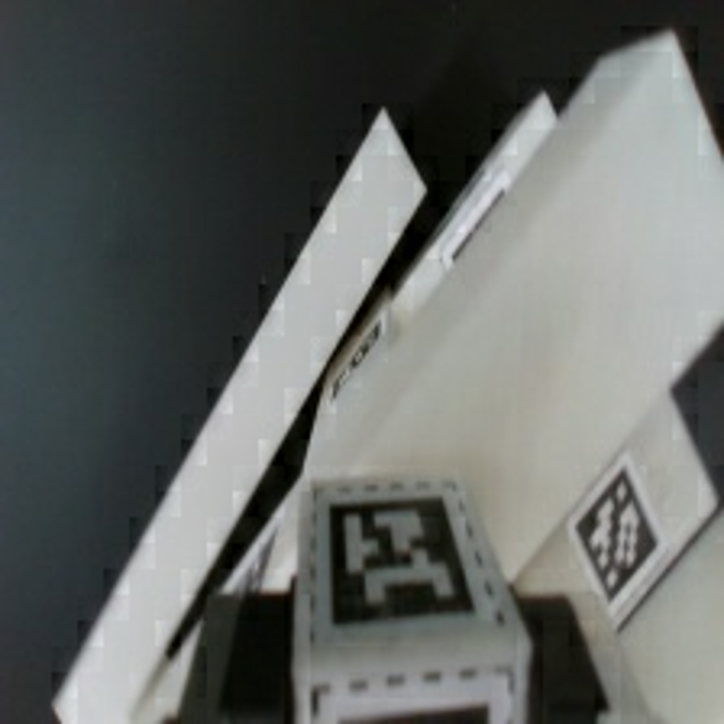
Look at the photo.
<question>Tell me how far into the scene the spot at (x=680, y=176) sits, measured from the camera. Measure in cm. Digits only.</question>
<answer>8.7</answer>
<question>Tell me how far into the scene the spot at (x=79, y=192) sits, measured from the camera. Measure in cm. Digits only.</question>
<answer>18.9</answer>
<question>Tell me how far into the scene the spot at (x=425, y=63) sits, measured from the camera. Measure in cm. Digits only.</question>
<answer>18.2</answer>
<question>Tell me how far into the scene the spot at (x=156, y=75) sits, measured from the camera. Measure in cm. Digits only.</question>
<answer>18.4</answer>
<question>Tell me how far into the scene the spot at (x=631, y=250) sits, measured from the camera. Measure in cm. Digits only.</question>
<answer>8.9</answer>
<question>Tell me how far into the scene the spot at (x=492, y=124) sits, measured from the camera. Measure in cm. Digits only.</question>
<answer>18.4</answer>
